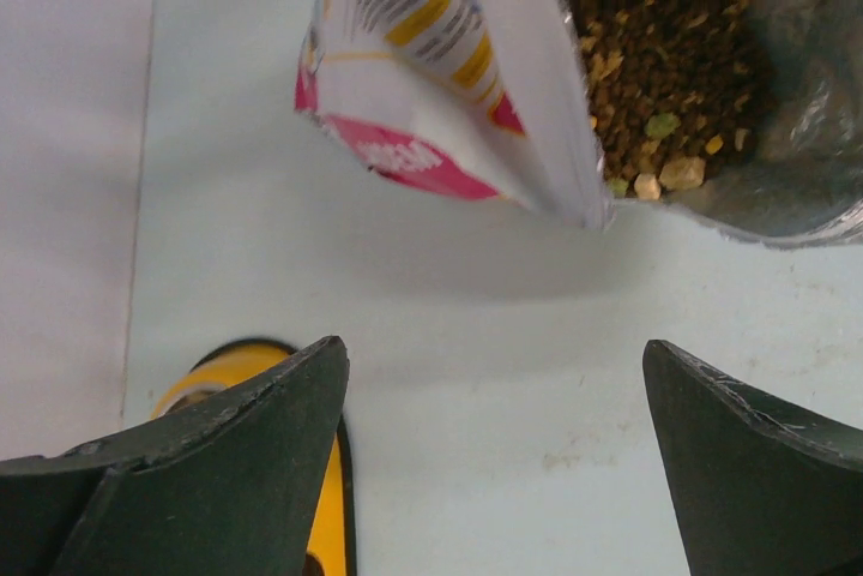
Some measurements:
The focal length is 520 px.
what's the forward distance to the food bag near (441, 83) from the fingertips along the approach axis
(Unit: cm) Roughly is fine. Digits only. 12
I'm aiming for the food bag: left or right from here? left
